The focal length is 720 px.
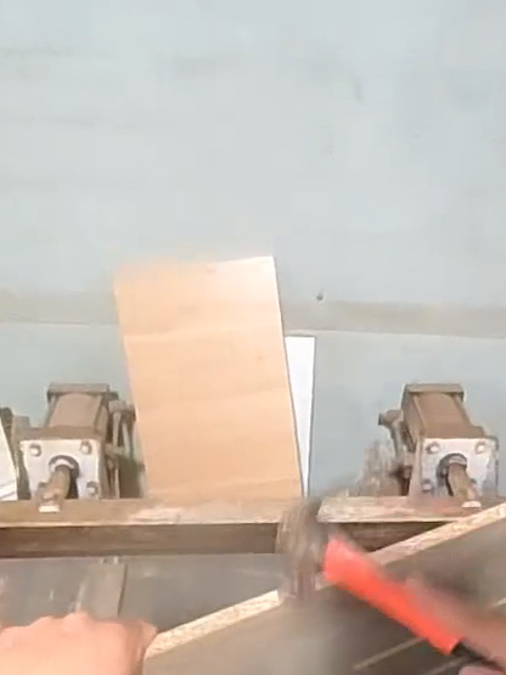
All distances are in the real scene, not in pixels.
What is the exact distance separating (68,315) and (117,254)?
17.0 centimetres

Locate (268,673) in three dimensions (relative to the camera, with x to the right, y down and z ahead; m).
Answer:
(0.010, 0.235, 0.471)

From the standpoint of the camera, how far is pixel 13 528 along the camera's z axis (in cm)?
104.5

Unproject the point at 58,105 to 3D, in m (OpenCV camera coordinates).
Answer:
(-0.339, -0.395, 1.380)

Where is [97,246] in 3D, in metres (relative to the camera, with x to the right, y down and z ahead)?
(-0.304, -0.168, 1.488)

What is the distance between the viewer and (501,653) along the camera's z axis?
325 mm

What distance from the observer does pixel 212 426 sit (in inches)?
55.69

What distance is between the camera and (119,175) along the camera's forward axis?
4.661ft

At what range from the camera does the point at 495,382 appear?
1.507 meters

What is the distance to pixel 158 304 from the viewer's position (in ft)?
4.502

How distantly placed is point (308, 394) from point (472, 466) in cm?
36.0

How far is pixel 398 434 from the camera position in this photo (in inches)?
57.08

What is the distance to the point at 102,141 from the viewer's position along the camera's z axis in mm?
1397

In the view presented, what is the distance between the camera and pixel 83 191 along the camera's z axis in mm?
1448

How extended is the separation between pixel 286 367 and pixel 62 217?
51.9cm

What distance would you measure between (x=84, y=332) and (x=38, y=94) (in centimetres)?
44.8

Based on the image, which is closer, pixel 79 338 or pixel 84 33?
pixel 84 33

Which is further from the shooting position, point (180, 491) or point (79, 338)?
point (79, 338)

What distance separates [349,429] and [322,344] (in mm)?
205

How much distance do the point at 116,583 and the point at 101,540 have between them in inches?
4.53
